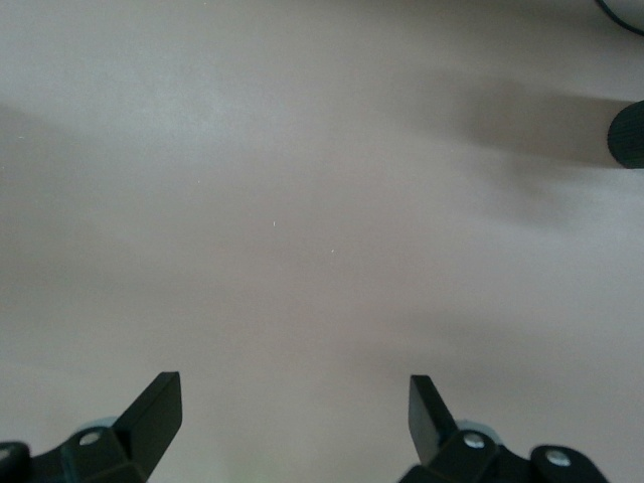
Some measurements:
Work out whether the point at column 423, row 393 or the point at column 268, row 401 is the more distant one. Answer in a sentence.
The point at column 268, row 401 is more distant.
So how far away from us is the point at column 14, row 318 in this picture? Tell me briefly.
About 62.8 centimeters from the camera.
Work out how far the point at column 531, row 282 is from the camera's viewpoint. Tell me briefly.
Looks like 59.6 centimeters.
